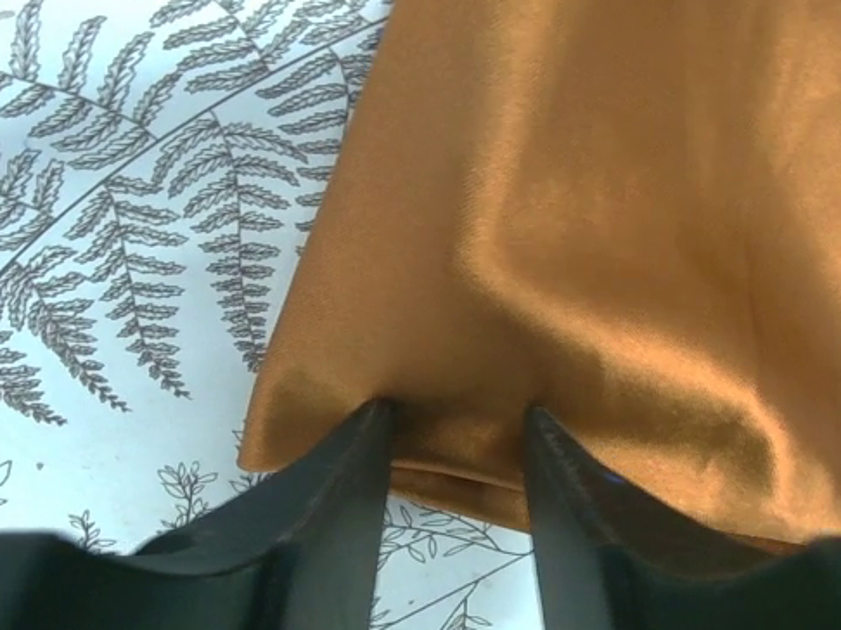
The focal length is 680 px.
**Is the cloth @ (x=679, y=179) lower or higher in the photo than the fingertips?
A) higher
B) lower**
A

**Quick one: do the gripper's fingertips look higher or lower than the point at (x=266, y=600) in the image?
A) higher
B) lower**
A

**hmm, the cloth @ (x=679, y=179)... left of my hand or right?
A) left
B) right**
B

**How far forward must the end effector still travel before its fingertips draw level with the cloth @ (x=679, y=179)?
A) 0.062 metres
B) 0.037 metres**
B

